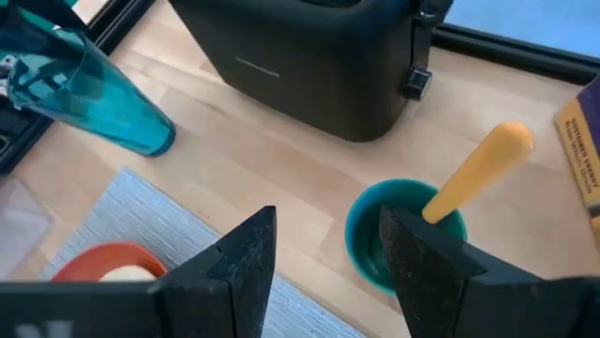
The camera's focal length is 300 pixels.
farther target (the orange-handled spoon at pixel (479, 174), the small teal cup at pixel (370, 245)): small teal cup
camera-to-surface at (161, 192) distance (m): 0.39
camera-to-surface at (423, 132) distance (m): 0.33
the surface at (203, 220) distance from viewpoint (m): 0.36
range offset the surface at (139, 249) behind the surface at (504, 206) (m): 0.06
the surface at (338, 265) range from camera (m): 0.30
